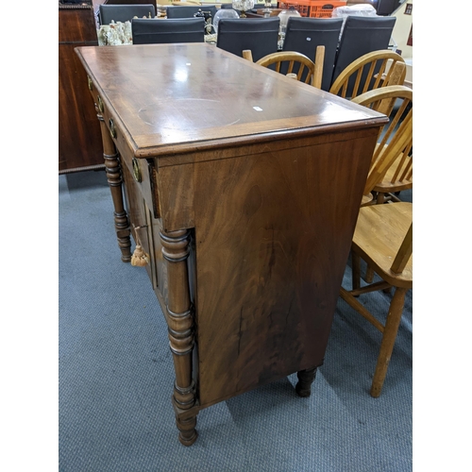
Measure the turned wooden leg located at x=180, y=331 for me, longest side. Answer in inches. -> About 22 inches.
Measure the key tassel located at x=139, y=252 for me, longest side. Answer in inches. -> About 6 inches.
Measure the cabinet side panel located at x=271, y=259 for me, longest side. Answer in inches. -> About 27 inches.
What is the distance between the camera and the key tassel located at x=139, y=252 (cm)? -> About 188 centimetres.
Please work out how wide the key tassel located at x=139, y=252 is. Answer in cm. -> About 4 centimetres.
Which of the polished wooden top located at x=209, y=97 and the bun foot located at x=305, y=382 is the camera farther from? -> The bun foot.
